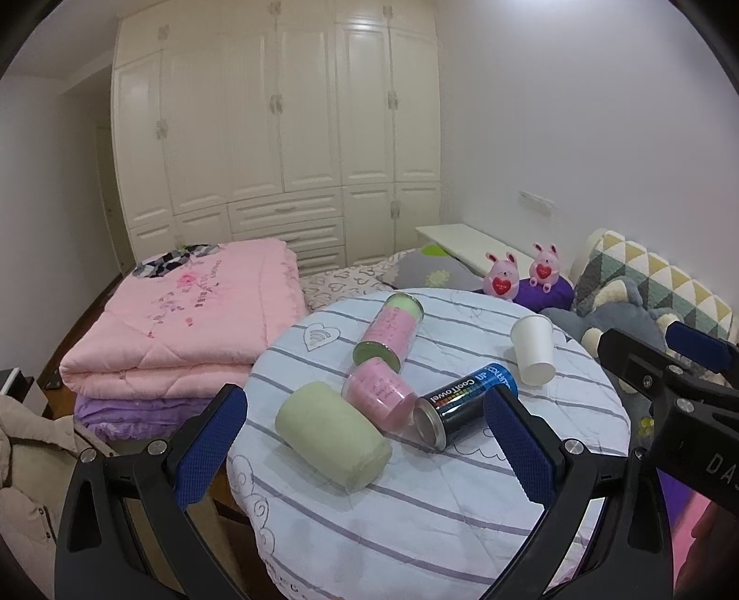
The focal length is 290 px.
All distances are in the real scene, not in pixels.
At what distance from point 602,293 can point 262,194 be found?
1.912m

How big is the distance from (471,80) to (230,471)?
7.030ft

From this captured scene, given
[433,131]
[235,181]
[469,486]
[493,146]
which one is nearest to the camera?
[469,486]

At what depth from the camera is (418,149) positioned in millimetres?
1913

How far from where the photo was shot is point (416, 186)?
2.045m

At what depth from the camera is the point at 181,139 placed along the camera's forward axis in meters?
1.346

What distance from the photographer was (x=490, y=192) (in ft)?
5.229

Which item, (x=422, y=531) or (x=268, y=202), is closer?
(x=422, y=531)

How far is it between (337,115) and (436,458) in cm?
197.3

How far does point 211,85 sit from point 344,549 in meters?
2.166

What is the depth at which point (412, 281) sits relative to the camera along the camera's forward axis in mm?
1348

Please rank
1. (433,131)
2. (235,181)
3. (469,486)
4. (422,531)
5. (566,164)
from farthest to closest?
1. (433,131)
2. (235,181)
3. (566,164)
4. (469,486)
5. (422,531)

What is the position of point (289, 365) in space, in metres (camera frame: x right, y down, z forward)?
(-0.116, 0.097, 0.402)

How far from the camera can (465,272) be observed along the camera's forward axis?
1.270 metres

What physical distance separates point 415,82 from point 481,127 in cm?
64.4

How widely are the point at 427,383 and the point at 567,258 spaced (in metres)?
1.219

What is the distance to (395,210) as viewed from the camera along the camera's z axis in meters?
2.085

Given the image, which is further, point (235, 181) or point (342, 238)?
point (342, 238)

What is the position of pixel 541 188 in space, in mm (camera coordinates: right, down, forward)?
(886, -576, 1205)

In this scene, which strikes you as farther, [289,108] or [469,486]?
[289,108]

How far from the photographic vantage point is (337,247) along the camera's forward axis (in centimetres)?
206.8

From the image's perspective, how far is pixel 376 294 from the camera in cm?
58.1

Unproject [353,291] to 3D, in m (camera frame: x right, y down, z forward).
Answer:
(-0.083, -0.043, 1.471)
